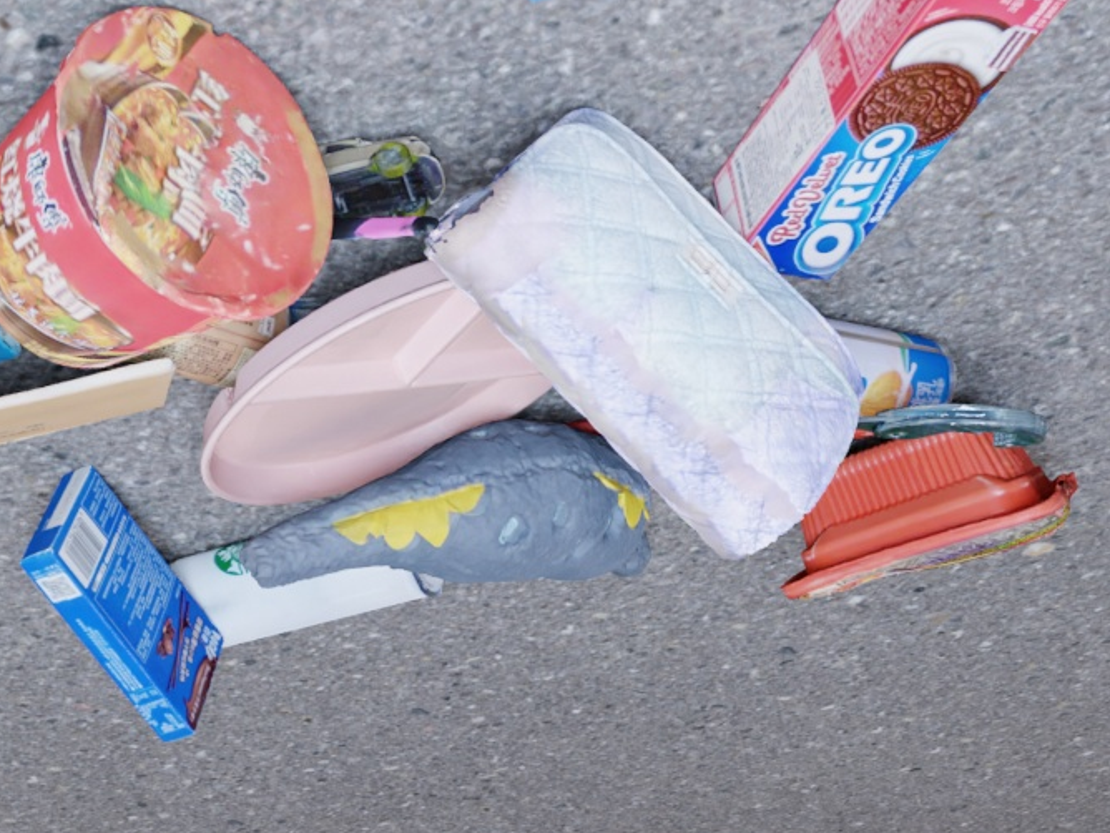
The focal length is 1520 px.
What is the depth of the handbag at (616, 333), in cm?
67.4
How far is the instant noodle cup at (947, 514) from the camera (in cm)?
92.2
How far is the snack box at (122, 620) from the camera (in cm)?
93.3
